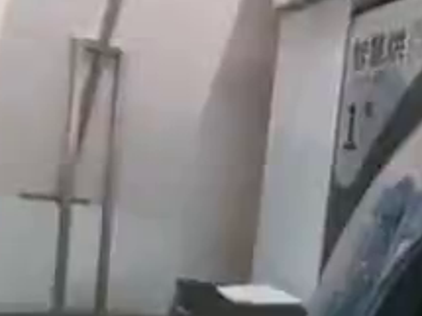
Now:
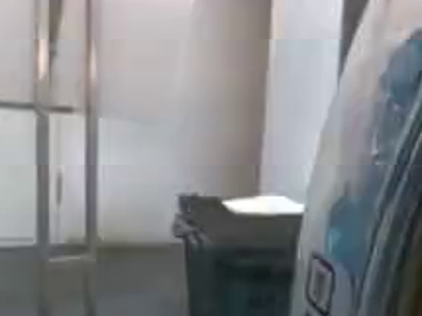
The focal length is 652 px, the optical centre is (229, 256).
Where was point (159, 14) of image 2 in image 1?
[173, 123]
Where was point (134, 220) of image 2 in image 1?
[132, 294]
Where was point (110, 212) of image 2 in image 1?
[115, 290]
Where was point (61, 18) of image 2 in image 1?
[89, 125]
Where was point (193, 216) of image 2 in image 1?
[189, 301]
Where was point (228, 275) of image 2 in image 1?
out of view
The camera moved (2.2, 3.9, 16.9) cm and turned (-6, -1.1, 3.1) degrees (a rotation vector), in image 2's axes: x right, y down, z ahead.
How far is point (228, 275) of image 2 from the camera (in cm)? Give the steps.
Match in image 1: out of view, so can't triangulate
Depth ≈ 146.7 cm
